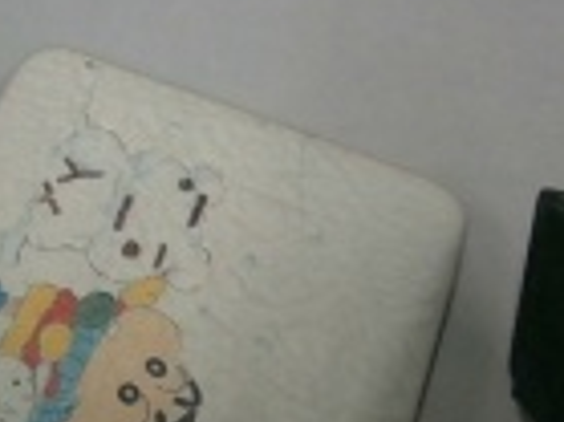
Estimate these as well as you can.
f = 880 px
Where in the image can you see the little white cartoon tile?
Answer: (156,350)
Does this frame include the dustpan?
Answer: no
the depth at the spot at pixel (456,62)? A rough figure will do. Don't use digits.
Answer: five inches
